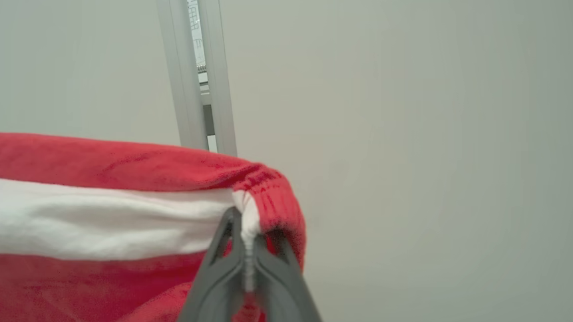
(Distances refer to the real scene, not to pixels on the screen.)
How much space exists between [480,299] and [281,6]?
449 millimetres

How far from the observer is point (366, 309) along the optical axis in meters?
0.468

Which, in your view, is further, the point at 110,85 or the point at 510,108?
the point at 110,85

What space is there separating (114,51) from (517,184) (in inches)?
21.84

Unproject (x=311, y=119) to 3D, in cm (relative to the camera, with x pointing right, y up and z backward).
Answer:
(3.1, 5.3, -44.4)

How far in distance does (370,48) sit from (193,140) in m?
0.259

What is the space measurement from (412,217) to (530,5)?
263 mm

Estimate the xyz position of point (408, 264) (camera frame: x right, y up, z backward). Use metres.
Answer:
(0.158, -0.137, -0.449)

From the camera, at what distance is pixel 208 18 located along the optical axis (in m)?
0.448

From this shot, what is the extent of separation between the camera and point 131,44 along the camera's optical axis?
18.22 inches

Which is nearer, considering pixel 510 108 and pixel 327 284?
pixel 510 108

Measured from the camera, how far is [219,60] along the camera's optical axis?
45.2cm

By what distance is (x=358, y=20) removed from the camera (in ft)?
1.394

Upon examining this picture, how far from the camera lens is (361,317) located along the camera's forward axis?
471mm

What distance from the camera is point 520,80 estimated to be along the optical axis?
0.408m

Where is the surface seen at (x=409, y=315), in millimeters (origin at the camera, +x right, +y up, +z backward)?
(167, -212, -460)

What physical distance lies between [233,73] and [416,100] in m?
0.230

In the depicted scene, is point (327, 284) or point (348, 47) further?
point (327, 284)

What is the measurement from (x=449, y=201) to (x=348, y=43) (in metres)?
0.229

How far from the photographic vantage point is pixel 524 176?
417 millimetres

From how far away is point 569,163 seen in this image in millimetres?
408
